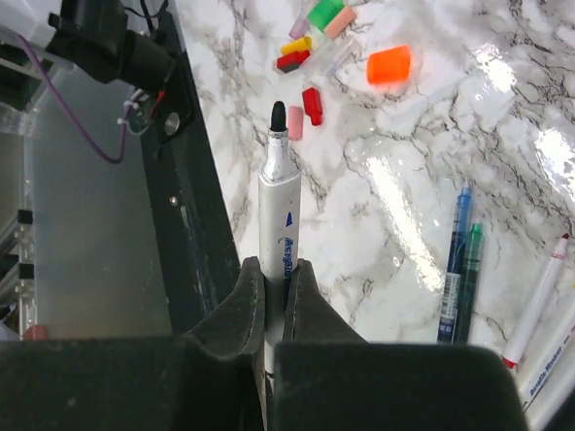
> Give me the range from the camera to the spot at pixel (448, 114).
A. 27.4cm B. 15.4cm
A. 27.4cm
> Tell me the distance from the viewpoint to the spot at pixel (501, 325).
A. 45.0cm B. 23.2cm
B. 23.2cm
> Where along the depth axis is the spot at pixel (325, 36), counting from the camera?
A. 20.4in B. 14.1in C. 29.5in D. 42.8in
B. 14.1in
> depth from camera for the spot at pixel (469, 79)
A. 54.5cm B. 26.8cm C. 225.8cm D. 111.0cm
B. 26.8cm
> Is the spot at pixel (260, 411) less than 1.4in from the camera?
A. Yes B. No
B. No
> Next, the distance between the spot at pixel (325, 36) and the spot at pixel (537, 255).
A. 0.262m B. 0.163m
A. 0.262m
